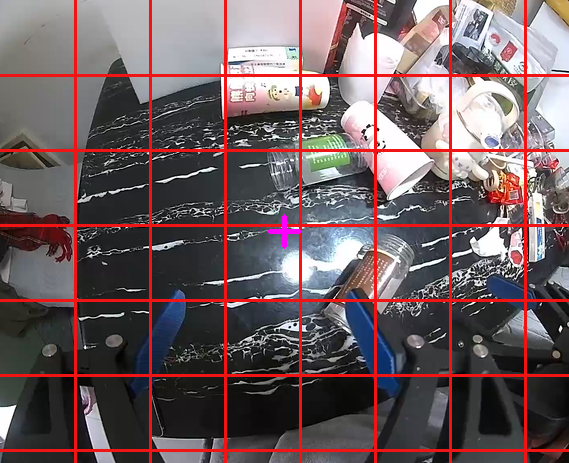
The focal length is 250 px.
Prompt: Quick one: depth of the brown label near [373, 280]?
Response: About 26.0 cm.

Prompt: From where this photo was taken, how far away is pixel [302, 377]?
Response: About 27.8 cm.

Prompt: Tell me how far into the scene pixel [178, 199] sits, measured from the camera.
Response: About 32.4 cm.

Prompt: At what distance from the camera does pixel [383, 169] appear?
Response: About 30.5 cm.

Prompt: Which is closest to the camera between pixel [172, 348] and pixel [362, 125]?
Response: Pixel [172, 348].

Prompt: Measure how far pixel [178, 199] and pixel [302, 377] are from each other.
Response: About 29.1 cm.

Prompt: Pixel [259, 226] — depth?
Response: About 32.5 cm.

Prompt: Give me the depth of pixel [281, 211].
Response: About 33.3 cm.

